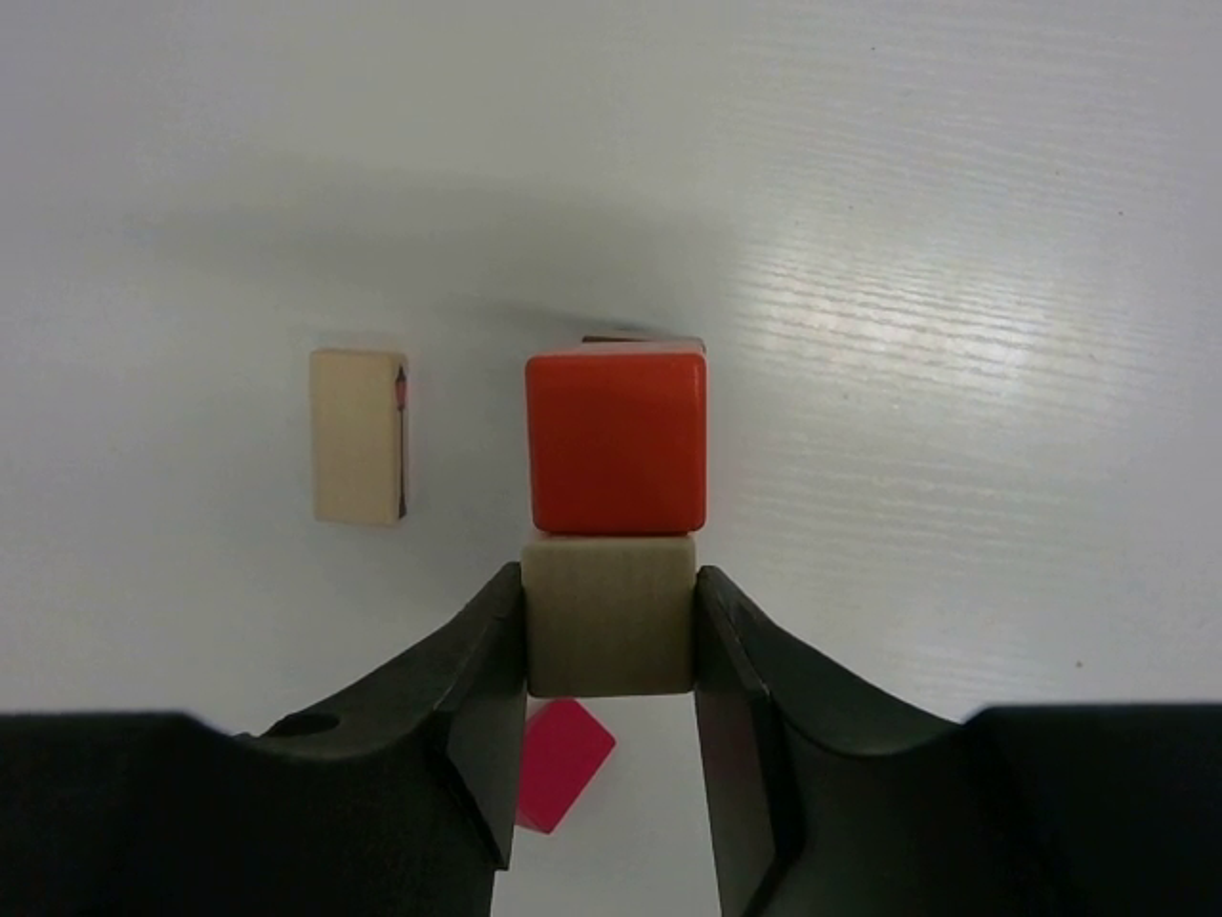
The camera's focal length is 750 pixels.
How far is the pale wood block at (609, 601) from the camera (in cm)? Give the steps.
Real span ≈ 2.8 cm
Edge pixels: (609, 537), (609, 696)
Span in the image = 696 - 537 = 159 px
Distance = focal length × real span / span in the image = 750 × 2.8 / 159 = 13.2 cm
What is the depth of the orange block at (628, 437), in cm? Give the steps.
Real span ≈ 2.9 cm
Edge pixels: (529, 437), (705, 437)
Span in the image = 705 - 529 = 176 px
Distance = focal length × real span / span in the image = 750 × 2.9 / 176 = 12.4 cm
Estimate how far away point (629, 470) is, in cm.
12.2
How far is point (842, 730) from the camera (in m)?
0.07
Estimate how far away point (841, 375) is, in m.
0.25
